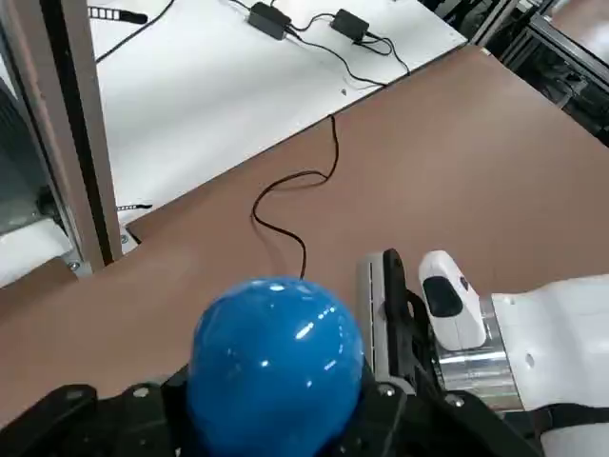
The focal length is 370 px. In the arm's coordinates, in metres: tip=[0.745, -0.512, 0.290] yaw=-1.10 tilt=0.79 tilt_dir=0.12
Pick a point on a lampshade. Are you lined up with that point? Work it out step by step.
Lampshade: pixel (274, 366)
Where the gripper would land if lowered vertically: (286, 353)
Offset right in the image ≈ -0.017 m
Offset up in the image ≈ -0.020 m
Image right, in the arm's axes = (cos(yaw), sin(yaw)) = (cos(-1.10), sin(-1.10)) = (0.454, -0.891)
Image up, in the arm's axes = (-sin(yaw), cos(yaw)) = (0.891, 0.454)
Move = offset right * image right + offset up * image up = -0.017 * (0.454, -0.891) + (-0.020) * (0.891, 0.454) = (-0.026, 0.006) m
Goal = tip + move = (0.745, -0.512) + (-0.026, 0.006) = (0.719, -0.506) m
Length of the move = sqrt((-0.026)^2 + 0.006^2) = 0.027 m
Lined up (within 0.02 m)? 0.027 >= 0.02, so no
